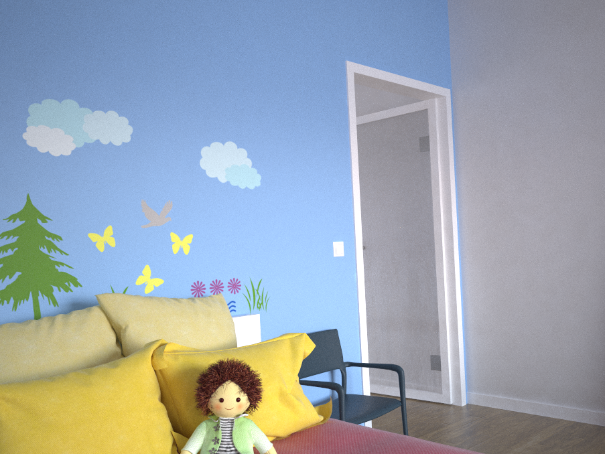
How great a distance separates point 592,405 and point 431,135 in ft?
6.42

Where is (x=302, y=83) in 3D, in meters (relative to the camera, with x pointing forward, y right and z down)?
(3.09, 0.00, -0.74)

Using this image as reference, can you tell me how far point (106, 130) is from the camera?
2.34 m

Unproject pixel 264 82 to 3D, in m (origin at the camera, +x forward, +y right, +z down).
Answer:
(2.91, -0.18, -0.70)

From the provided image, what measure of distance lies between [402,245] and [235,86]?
1.91 m

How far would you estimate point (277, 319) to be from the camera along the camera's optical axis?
9.40 ft

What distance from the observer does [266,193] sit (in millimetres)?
2873

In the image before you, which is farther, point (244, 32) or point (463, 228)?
point (463, 228)

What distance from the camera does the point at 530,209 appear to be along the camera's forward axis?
12.0 feet

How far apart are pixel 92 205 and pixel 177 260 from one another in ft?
1.39

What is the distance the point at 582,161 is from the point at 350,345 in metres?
1.71

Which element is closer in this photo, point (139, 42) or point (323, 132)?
point (139, 42)

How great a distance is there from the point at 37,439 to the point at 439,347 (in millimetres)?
3020

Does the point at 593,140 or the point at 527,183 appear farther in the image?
the point at 527,183

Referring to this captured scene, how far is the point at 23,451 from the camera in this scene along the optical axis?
143cm

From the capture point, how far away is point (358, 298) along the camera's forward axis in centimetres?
327

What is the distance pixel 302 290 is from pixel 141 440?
4.91 ft

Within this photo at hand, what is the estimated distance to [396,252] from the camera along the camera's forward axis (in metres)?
4.24

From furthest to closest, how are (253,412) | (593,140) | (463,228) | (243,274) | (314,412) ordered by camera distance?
(463,228) > (593,140) > (243,274) > (314,412) > (253,412)

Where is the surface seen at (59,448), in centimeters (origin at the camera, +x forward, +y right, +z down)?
(146, -60, 55)

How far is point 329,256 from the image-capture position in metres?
3.14

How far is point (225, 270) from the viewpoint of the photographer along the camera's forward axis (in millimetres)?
2677

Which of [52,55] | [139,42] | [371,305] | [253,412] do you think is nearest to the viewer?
[253,412]
